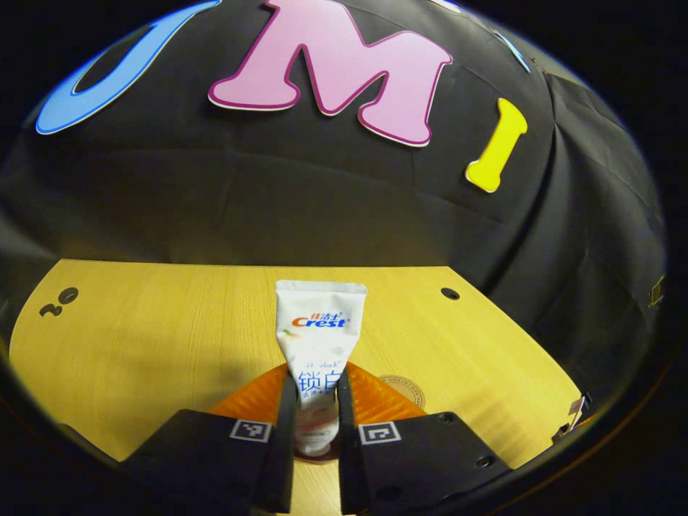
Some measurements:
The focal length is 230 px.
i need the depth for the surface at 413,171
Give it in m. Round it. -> 0.37 m
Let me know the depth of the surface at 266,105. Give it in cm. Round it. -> 21 cm
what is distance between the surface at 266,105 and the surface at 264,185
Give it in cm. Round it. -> 13 cm
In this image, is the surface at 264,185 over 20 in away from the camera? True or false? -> False
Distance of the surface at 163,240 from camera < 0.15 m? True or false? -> False
